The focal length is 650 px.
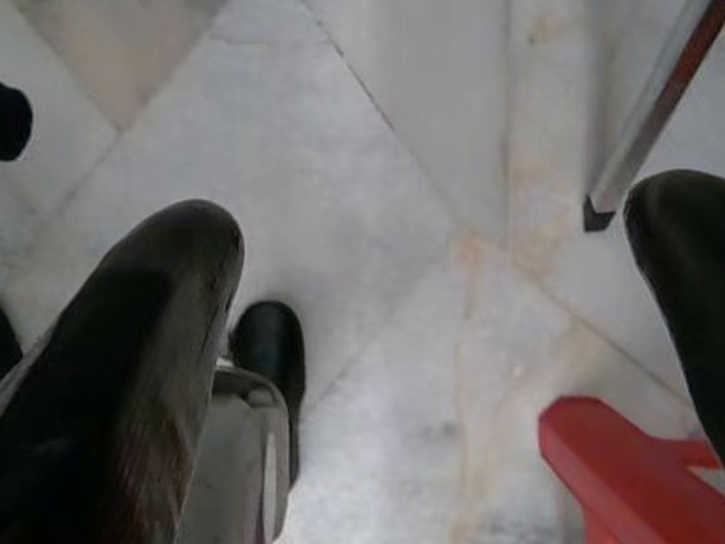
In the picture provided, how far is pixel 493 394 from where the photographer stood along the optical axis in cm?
65.1

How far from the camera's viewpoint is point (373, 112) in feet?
2.048

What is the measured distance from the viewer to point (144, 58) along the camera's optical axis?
61.4cm

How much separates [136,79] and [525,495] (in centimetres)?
56.4

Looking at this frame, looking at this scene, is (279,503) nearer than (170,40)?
Yes

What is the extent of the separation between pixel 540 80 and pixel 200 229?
0.597 metres

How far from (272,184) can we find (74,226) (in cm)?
20.1

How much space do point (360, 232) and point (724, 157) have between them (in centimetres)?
37.0

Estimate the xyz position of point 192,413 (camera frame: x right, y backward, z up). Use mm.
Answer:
(-21, -82, -18)

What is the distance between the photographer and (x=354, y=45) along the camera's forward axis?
61.7 cm

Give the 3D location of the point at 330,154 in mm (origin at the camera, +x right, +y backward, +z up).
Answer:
(-31, -627, 115)

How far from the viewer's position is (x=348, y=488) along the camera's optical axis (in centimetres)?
65.7

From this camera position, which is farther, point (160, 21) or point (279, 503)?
point (160, 21)

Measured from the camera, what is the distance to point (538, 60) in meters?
0.624

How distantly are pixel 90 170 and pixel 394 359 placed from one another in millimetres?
353

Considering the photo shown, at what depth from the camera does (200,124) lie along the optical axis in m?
0.621

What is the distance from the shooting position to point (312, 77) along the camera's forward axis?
619mm

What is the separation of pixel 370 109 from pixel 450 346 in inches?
9.70

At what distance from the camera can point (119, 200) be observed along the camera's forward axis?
2.055 feet

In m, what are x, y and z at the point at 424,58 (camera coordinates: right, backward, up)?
(0.061, -0.621, 0.209)
